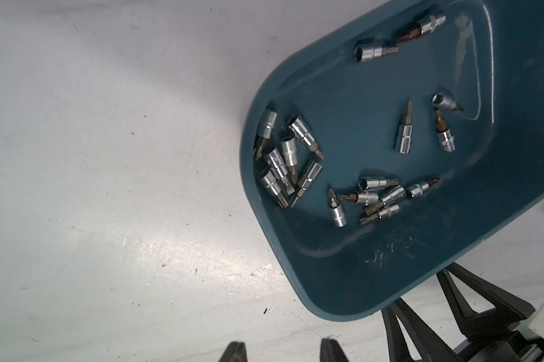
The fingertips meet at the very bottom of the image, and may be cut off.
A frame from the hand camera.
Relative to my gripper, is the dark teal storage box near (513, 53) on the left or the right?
right
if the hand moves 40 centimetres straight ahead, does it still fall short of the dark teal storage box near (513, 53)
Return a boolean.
false
